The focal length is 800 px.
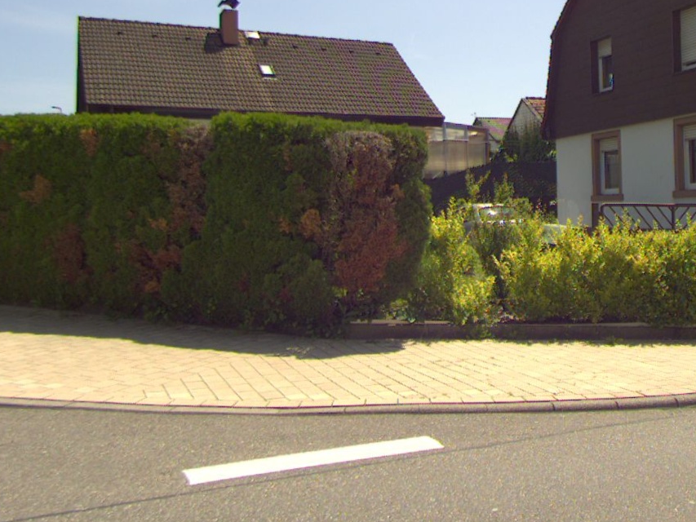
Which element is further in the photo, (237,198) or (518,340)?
(237,198)

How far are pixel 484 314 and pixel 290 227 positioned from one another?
94.8 inches

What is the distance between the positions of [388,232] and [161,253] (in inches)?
106

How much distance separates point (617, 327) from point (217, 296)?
462 centimetres

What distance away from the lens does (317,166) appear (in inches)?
349

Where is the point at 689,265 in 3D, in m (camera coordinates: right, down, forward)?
(4.09, 0.07, 9.19)

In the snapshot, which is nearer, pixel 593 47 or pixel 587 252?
pixel 587 252

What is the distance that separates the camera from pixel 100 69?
1108 inches

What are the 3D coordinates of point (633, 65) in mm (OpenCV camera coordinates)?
(7121, -4684, 19086)

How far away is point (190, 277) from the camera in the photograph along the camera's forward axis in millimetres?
9430

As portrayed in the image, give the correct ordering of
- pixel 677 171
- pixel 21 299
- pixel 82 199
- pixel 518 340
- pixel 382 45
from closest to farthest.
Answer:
1. pixel 518 340
2. pixel 82 199
3. pixel 21 299
4. pixel 677 171
5. pixel 382 45

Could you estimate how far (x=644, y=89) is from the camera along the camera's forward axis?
18.8m

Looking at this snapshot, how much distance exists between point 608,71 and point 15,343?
16.4m

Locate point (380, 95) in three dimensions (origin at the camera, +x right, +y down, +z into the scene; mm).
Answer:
(1275, -6119, 30746)

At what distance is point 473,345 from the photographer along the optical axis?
8180 millimetres

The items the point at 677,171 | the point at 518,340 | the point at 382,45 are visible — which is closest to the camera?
the point at 518,340

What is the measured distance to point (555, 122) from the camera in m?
22.9

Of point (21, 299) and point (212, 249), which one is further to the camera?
point (21, 299)

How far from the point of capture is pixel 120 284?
391 inches

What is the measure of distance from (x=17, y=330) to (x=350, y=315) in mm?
3444

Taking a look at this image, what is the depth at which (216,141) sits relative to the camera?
363 inches

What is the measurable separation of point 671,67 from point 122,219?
44.2 ft

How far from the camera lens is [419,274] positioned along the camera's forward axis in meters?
9.96
